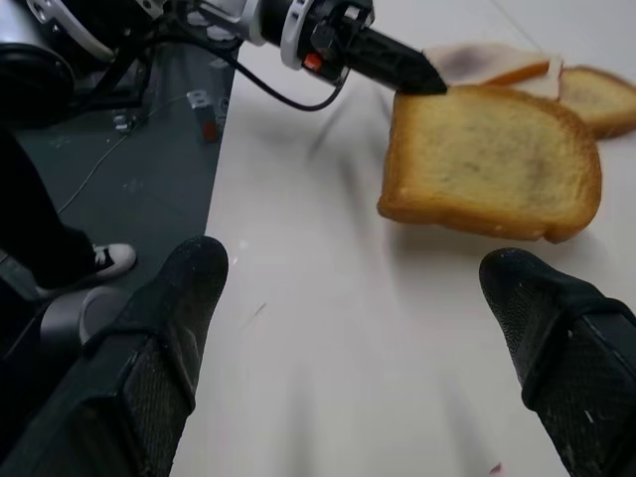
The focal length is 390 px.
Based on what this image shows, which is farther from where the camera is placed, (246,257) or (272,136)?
(272,136)

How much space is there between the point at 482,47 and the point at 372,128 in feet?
0.552

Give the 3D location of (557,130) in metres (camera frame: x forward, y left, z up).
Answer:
(0.273, -0.174, 0.078)

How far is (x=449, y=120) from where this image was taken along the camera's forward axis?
0.921ft

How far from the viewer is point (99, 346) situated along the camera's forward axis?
0.063 metres

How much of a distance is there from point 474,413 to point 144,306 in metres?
0.194

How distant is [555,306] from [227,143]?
1.101ft

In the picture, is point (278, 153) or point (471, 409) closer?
point (471, 409)

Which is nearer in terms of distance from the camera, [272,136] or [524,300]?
[524,300]

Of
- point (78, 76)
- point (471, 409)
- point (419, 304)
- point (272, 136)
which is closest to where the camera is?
point (471, 409)

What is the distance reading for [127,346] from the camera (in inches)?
2.44

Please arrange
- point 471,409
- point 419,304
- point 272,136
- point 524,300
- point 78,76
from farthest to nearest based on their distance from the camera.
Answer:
point 272,136, point 78,76, point 419,304, point 471,409, point 524,300

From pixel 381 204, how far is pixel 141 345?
0.700ft

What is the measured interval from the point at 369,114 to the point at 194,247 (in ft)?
1.093

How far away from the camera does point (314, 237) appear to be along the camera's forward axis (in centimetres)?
28.5

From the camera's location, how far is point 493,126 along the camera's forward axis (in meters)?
0.277

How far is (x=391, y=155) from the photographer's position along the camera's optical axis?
275mm

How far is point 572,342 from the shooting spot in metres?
0.068

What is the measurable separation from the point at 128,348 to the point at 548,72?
0.438 meters

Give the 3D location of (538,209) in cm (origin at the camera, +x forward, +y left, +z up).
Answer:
(24.0, -14.0, 1.9)

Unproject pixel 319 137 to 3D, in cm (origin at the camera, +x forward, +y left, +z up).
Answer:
(36.6, -0.5, 9.6)

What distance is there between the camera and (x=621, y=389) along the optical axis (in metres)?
0.057

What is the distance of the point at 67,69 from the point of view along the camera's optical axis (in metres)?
0.282
